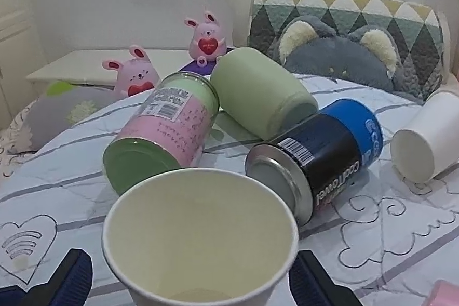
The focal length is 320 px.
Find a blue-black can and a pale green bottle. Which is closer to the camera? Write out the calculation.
Blue-black can: at (320, 156), depth ≈ 20.0 cm
Pale green bottle: at (260, 92), depth ≈ 29.1 cm
Compare the depths: 20.0 < 29.1
Closer to the camera: blue-black can
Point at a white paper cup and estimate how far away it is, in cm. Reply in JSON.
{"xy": [203, 268], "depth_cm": 16.3}
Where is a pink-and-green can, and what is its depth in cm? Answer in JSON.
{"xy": [163, 138], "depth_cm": 22.4}
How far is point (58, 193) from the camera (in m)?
0.28
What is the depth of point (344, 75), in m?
0.79
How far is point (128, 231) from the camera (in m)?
0.13
